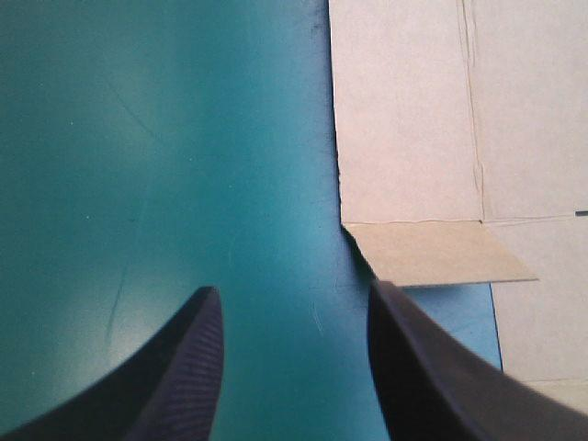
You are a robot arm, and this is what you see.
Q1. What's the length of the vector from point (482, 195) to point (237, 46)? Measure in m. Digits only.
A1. 0.222

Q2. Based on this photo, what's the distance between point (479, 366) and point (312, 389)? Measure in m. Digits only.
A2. 0.242

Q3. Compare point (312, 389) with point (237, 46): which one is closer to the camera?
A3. point (312, 389)

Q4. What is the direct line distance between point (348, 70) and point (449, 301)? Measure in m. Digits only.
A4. 0.188

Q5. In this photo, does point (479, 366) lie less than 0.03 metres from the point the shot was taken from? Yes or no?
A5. no

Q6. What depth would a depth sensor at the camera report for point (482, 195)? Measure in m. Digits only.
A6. 0.324

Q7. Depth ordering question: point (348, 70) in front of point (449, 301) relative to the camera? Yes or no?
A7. no

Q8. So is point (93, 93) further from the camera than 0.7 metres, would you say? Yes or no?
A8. no

